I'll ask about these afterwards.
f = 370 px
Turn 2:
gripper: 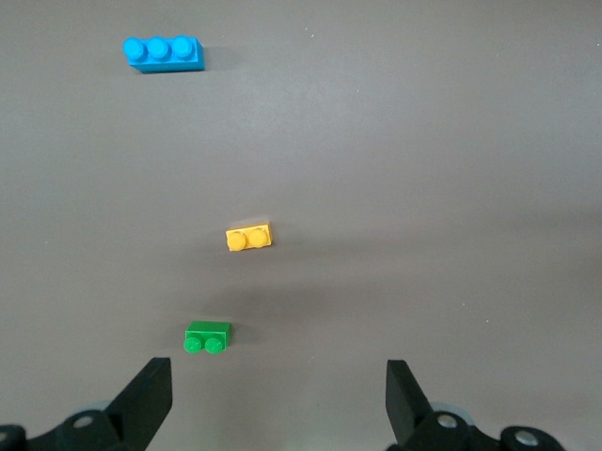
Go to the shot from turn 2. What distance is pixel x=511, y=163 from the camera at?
Approx. 57cm.

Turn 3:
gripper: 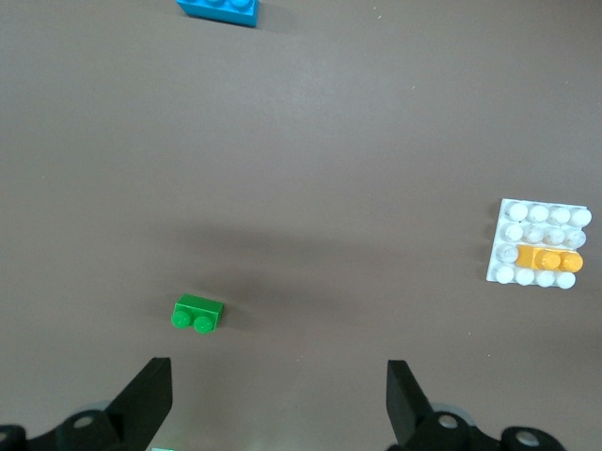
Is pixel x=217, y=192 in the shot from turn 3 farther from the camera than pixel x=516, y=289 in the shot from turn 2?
No.

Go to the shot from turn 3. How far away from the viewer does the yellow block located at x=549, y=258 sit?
Approx. 52cm.

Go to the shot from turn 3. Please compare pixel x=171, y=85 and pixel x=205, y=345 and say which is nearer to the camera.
Pixel x=171, y=85.

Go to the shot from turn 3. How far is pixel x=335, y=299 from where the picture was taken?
Approx. 56cm.

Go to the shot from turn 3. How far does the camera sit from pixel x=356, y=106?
Approx. 50cm.

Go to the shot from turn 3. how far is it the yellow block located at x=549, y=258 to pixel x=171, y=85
Approx. 58cm.

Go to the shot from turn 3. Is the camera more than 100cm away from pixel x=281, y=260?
No.

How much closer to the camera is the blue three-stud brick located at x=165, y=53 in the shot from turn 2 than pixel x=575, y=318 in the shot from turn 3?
10cm.

